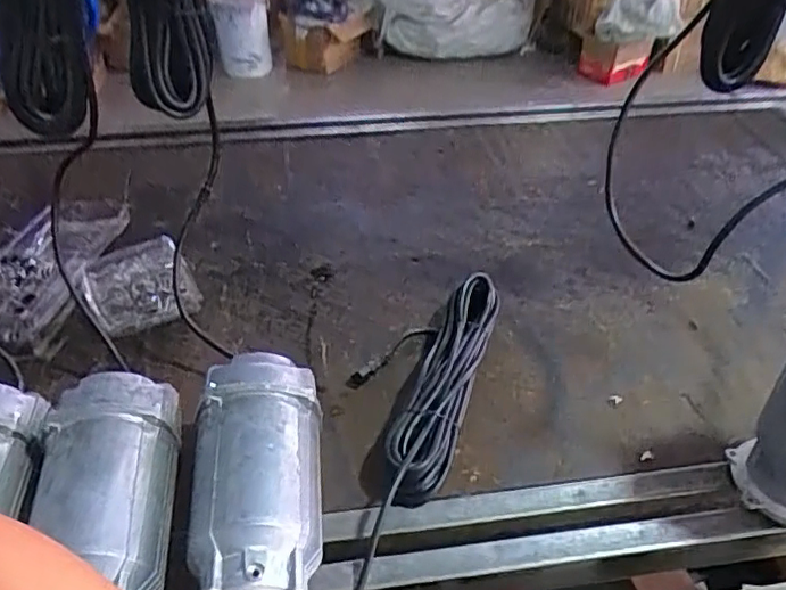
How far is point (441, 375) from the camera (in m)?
0.801
